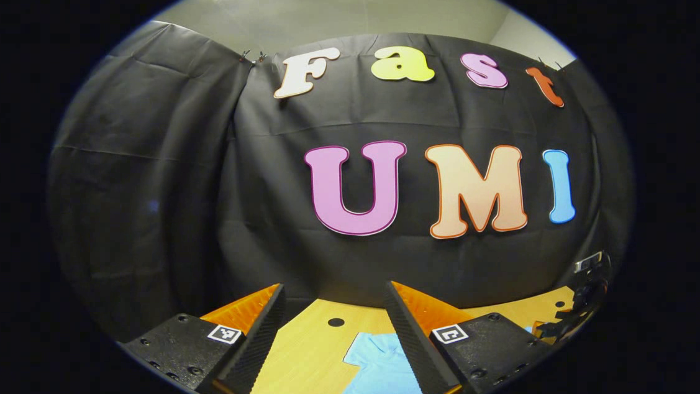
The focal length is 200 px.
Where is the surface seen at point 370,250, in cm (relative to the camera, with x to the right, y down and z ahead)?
(6.2, 17.7, 56.5)

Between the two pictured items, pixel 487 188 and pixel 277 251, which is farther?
pixel 277 251

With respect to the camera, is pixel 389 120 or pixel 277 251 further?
pixel 277 251

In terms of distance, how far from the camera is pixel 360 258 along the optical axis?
0.576 meters

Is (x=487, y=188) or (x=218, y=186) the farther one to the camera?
(x=218, y=186)

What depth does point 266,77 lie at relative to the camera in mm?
732

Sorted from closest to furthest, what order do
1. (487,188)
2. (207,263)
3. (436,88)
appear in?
(487,188) → (436,88) → (207,263)

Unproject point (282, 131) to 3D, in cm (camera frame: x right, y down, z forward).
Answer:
(-24.7, -27.8, 67.0)

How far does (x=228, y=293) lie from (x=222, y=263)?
0.609 ft

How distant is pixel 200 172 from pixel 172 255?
1.269 feet

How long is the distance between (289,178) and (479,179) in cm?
59.5

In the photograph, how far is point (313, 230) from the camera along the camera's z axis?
614 millimetres

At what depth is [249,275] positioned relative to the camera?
683 mm

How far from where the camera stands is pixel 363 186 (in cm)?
57.4

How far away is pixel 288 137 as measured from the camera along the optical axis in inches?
25.89

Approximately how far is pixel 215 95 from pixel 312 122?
0.522 meters

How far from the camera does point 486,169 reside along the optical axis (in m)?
0.477

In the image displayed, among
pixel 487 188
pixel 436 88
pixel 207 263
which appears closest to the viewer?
pixel 487 188

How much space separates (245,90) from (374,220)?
919mm

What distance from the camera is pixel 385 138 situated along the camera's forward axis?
56.5 cm

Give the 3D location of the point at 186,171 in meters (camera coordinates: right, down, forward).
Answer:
(-0.609, -0.116, 0.554)

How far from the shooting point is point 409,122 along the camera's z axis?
1.807ft

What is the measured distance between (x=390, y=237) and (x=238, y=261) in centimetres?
62.3
